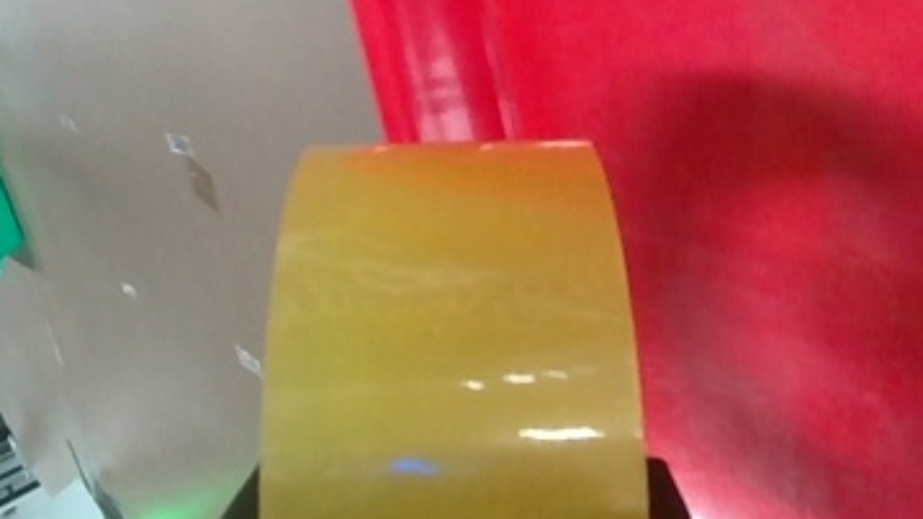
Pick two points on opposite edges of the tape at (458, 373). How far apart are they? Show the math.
Real size ≈ 4.8 cm
Opposite edges: (263, 455), (643, 446)
Size in pixels = √((643 − 263)² + (455 − 446)²) = 380 px
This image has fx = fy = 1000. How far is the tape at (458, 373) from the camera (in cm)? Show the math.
Distance = focal length × real size / size in pixels = 1000 × 4.8 / 380 = 12.6 cm
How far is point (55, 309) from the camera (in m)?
0.969
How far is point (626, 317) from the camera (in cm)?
13.1
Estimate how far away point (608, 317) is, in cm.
13.2
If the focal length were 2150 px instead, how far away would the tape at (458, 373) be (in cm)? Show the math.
Distance = focal length × real size / size in pixels = 2150 × 4.8 / 380 = 27.2 cm
